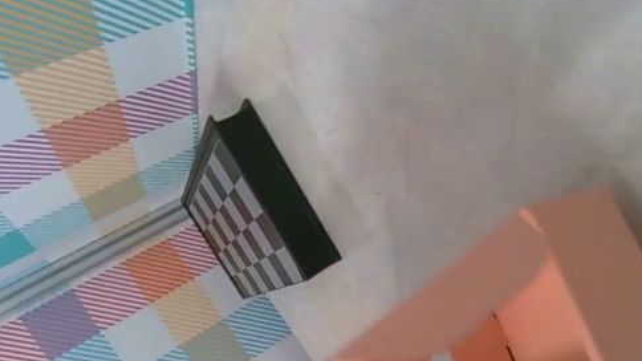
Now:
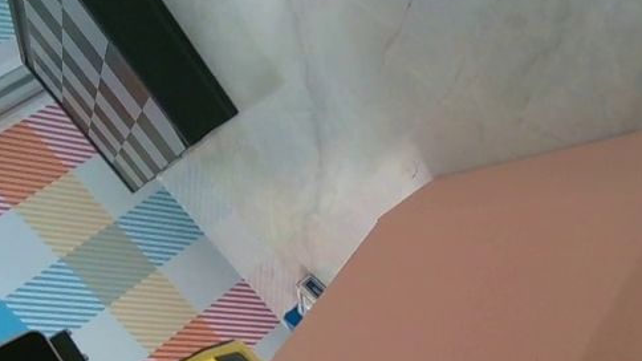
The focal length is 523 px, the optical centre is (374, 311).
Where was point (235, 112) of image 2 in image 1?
[340, 258]
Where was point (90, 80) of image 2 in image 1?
[237, 226]
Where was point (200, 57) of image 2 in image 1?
[321, 222]
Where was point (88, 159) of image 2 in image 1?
[210, 269]
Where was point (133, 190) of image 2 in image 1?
[244, 297]
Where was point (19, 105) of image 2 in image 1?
[167, 228]
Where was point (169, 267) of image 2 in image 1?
[261, 358]
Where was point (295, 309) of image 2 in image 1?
out of view
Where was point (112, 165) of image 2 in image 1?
[232, 277]
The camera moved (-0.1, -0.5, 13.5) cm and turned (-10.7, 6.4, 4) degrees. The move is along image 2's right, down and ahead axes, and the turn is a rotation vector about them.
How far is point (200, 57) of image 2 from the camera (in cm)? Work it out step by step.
Match in image 1: (321, 222)
Lens distortion: small
Corrected for the turn = (321, 222) rotated by (10.7, -6.4, -4) degrees = (246, 121)
Disparity in y = 121 - 57 = 64 px
Pixels from centre = 121 - 311 = -190 px
Depth = (focal length * move down - pixels from centre * move ahead) / disparity = (523 * (-0.5) - (-190) * 13.5) / 64 = (-261.5 - (-2565)) / 64 = 2303.5 / 64 = 36.0 cm
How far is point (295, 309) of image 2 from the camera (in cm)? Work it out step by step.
Match in image 1: out of view, so can't triangulate
Estimated depth ~ 56.5 cm
